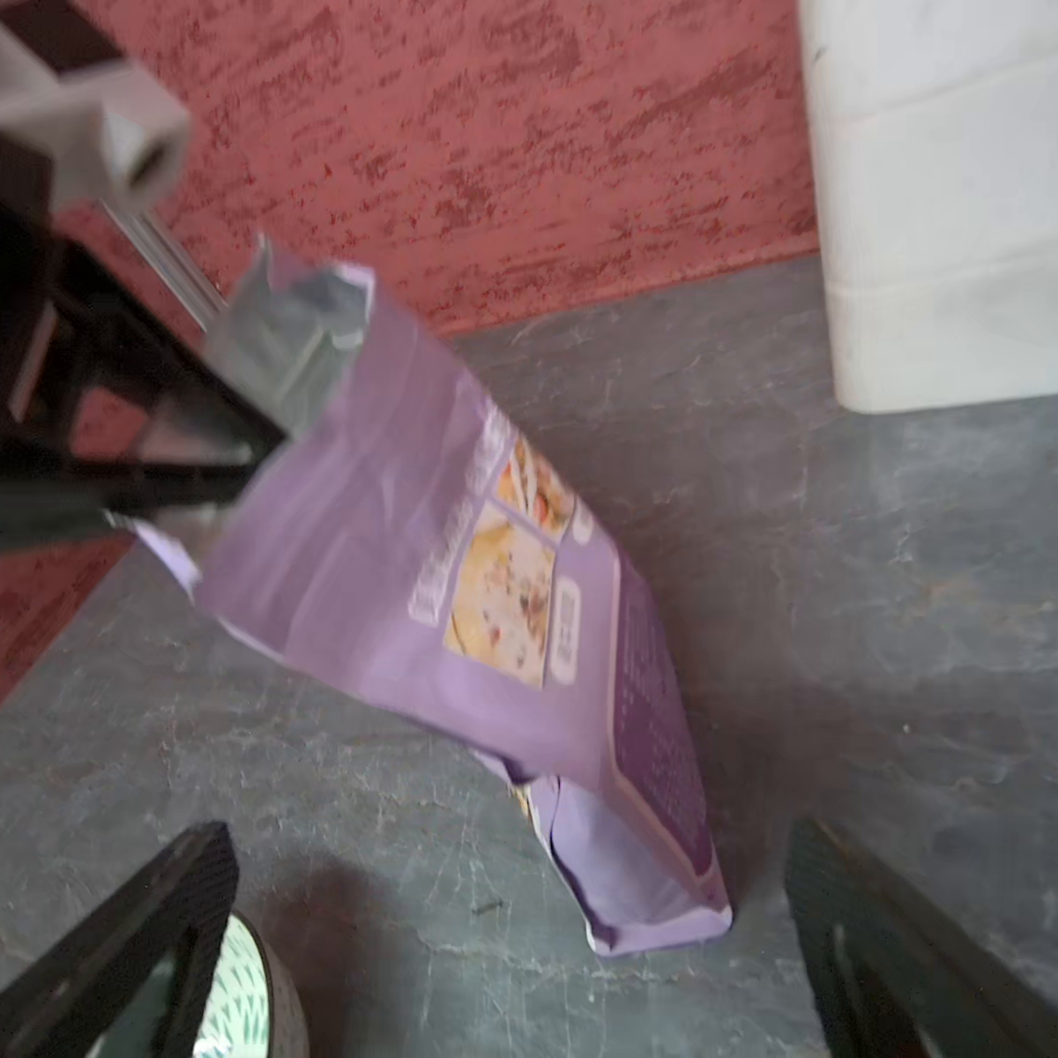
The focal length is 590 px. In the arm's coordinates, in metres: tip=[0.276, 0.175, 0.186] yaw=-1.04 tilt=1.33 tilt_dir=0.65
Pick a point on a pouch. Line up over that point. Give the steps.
Pouch: pixel (443, 588)
Going straight down, the gripper lands at: (732, 1053)
Error right in the image ≈ -0.019 m
Error up in the image ≈ 0.064 m
Image right, in the arm's axes = (cos(yaw), sin(yaw)) = (cos(-1.04), sin(-1.04)) = (0.506, -0.862)
Image up, in the arm's axes = (-sin(yaw), cos(yaw)) = (0.862, 0.506)
Move = error right * image right + error up * image up = -0.019 * (0.506, -0.862) + 0.064 * (0.862, 0.506) = (0.046, 0.049) m
Goal = tip + move = (0.276, 0.175) + (0.046, 0.049) = (0.322, 0.224) m
Distance to move = sqrt(0.046^2 + 0.049^2) = 0.067 m
Lined up already (within 0.02 m)? 0.067 >= 0.02, so no
